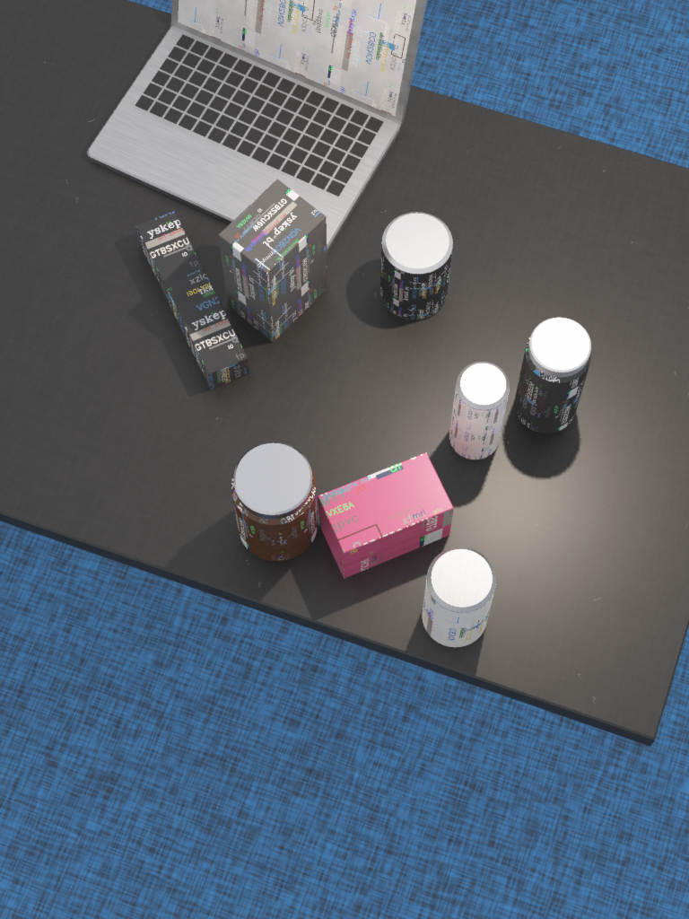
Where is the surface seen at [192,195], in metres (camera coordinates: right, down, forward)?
(-0.170, -0.296, 1.933)

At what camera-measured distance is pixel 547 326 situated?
67.45 inches

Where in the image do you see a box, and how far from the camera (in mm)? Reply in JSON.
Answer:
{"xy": [193, 300], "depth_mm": 1850}

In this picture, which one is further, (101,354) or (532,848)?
(532,848)

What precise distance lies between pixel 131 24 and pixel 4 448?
0.554 metres

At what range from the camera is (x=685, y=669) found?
2606 millimetres

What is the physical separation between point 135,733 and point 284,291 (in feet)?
3.262

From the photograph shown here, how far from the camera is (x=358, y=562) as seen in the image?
1.741 m

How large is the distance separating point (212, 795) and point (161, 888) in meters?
0.150

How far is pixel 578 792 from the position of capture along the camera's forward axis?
2534 mm

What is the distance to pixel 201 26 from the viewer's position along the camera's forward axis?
6.566ft

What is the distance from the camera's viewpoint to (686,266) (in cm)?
191.0

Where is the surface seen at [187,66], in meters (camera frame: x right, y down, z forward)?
(-0.182, -0.454, 2.000)

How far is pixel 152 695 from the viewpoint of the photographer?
2.592 metres

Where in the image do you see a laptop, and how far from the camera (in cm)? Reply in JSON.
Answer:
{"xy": [267, 102], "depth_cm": 197.9}

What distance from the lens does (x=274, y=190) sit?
5.809ft

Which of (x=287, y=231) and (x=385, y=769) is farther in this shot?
(x=385, y=769)

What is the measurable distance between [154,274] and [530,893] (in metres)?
1.113

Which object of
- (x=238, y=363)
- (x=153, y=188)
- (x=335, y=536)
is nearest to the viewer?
(x=335, y=536)
